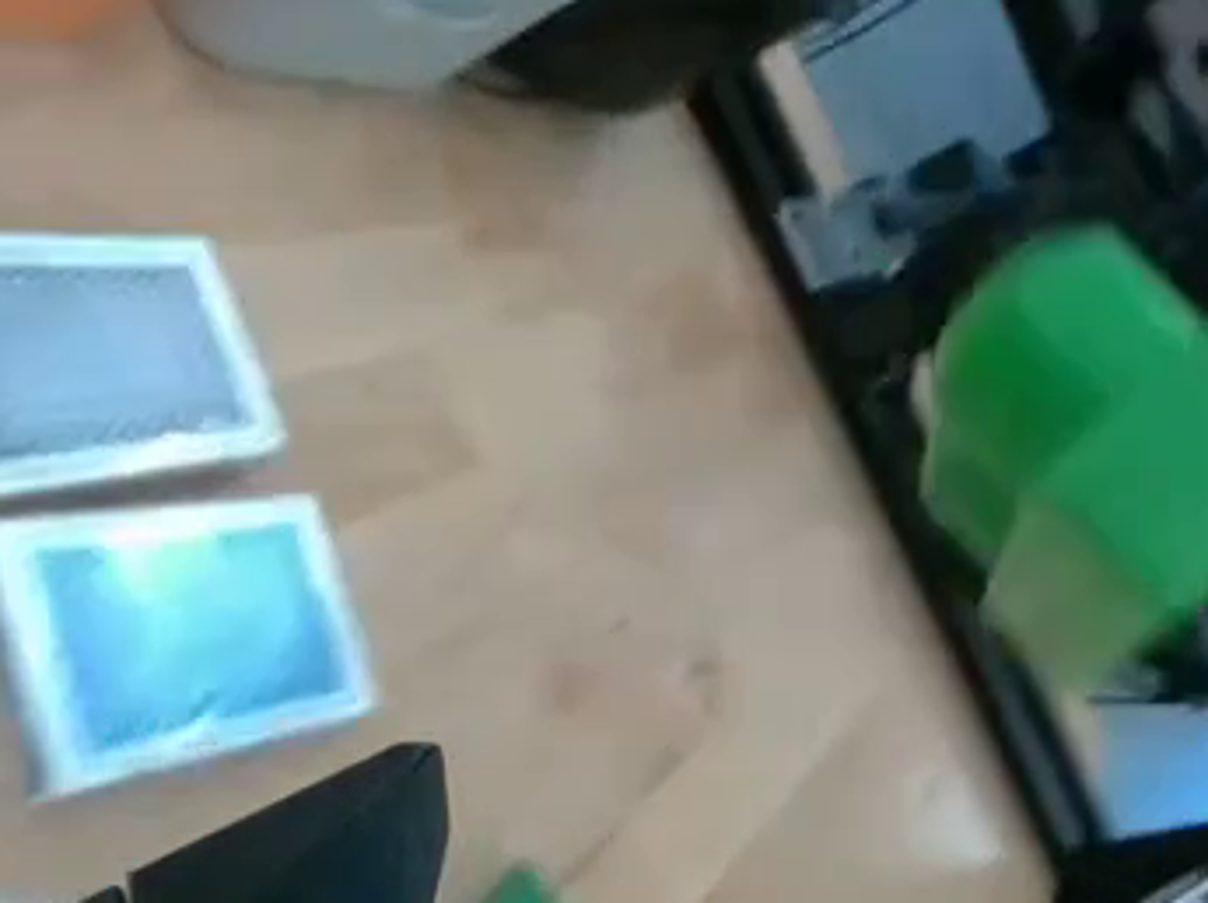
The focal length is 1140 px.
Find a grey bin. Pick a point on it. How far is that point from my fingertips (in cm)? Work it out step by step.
Where the fingertips would meet: pixel (835, 773), depth ~ 11.0 cm
Grey bin: pixel (376, 8), depth ~ 36.8 cm
Ahead = object depth - fingertip depth = 36.8 - 11.0 = 25.8 cm
Right of the fingertips ~ -12.6 cm
Down from the fingertips ~ -20.4 cm
Straight-line distance = sqrt(ahead**2 + right**2 + down**2) = sqrt(25.8**2 + (-12.6)**2 + (-20.4)**2) = 35.2 cm
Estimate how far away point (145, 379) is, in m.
0.303
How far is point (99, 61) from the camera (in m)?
0.342
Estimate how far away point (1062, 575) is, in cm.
11.7
